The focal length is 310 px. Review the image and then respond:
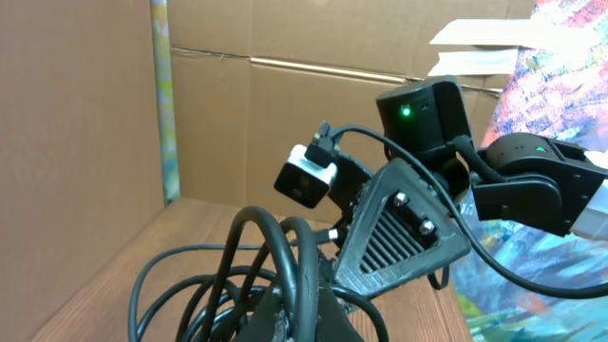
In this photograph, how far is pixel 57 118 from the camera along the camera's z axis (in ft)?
1.68

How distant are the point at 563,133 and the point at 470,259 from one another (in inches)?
16.59

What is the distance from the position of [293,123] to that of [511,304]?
890 millimetres

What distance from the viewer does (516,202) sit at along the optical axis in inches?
8.99

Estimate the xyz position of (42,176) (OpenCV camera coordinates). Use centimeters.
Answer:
(-43.3, 0.8, 50.4)

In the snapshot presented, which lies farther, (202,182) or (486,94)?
(202,182)

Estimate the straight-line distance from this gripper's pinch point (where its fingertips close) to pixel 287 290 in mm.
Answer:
21

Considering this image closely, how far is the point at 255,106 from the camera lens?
808 mm

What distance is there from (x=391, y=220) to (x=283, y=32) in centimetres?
66.0

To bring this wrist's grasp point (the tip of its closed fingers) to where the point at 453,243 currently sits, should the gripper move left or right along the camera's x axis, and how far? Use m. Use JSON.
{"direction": "right", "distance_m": 0.081}

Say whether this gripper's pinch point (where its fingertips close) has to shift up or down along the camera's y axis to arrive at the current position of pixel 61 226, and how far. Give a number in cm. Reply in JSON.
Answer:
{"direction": "down", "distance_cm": 6.7}

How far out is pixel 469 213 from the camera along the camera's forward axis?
33.75 inches

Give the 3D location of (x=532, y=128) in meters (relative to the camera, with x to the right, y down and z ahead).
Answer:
(0.547, -0.103, 0.736)

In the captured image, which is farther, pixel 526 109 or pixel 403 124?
pixel 526 109

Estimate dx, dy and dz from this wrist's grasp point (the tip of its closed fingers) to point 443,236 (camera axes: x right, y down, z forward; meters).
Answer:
(0.076, 0.001, 0.072)

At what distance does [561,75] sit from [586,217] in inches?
25.01

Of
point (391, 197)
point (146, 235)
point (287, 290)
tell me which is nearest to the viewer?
point (287, 290)

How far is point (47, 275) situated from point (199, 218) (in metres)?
0.38

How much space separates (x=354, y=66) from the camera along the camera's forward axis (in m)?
0.73

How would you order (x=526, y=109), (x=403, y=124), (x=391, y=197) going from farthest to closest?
(x=526, y=109), (x=403, y=124), (x=391, y=197)

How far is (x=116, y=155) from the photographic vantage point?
0.67 m

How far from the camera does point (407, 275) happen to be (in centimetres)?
15.6

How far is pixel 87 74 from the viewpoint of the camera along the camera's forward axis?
0.56 m

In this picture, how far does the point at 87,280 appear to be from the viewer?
64.3 cm

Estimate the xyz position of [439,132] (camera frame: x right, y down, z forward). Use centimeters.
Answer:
(11.2, -3.2, 25.6)

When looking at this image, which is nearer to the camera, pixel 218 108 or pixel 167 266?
pixel 167 266

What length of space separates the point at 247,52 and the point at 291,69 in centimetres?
11.6
